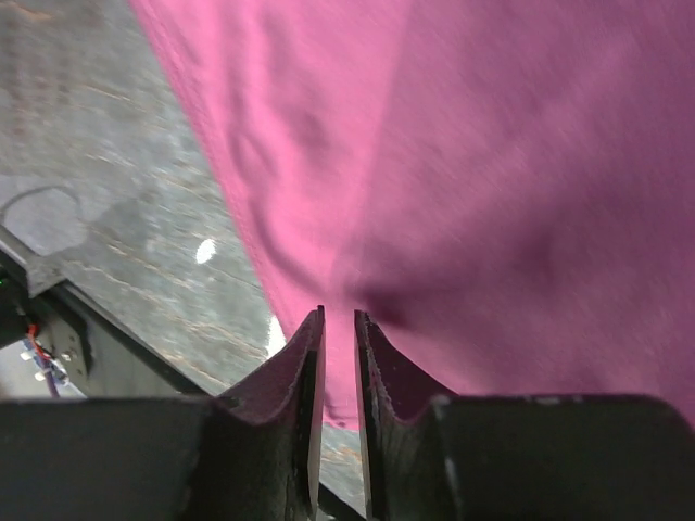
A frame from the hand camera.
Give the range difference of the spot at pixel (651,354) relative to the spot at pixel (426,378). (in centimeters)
2.2 cm
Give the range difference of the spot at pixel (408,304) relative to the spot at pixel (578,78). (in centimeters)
5.2 cm
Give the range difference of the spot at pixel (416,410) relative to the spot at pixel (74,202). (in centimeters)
-19.5 cm
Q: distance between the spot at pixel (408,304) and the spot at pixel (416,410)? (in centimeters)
8.0 cm
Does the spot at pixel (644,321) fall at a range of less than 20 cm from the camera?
Yep
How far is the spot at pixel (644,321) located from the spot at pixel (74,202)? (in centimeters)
29.8 cm
